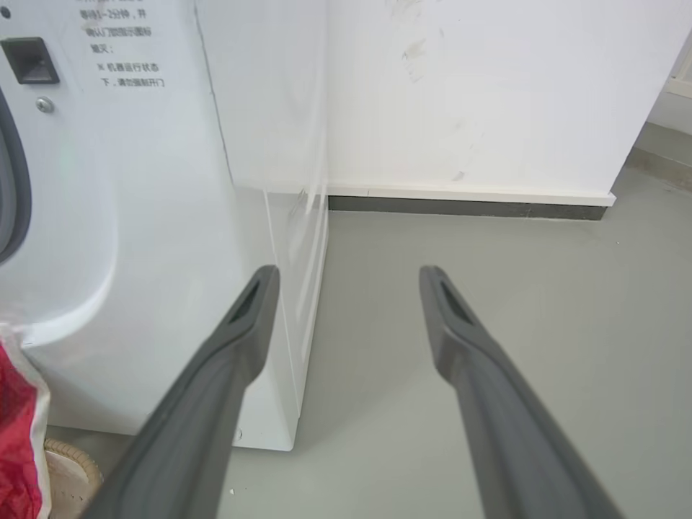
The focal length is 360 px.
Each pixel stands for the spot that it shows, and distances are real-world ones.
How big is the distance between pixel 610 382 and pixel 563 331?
10.6 cm

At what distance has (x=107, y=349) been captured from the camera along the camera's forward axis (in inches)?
12.44

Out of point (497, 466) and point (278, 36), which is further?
point (278, 36)

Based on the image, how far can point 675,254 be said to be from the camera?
787mm

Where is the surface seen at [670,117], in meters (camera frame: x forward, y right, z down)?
(1.160, 1.093, -0.478)

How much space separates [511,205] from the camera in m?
0.870

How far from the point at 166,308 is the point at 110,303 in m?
0.044

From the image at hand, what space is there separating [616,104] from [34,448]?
1055 millimetres

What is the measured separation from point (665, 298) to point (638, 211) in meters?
0.330

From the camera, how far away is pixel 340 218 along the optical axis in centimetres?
90.9

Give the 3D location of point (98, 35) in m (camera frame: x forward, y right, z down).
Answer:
(0.148, -0.107, -0.097)

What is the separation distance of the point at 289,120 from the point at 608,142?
749 mm

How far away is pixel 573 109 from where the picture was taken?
713mm

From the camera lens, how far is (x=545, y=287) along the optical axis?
716 millimetres

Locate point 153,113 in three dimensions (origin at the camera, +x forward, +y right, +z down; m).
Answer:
(0.170, -0.094, -0.071)

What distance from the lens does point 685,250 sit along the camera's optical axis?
798mm

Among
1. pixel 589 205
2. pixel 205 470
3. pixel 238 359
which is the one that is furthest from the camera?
pixel 589 205

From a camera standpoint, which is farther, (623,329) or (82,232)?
(623,329)

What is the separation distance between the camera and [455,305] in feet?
0.309

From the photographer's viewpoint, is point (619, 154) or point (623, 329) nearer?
point (623, 329)

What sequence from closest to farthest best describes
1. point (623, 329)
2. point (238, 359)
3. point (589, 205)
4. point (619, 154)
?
point (238, 359) → point (623, 329) → point (619, 154) → point (589, 205)

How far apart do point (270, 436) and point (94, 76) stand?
16.12 inches

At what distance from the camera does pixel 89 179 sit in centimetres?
21.9
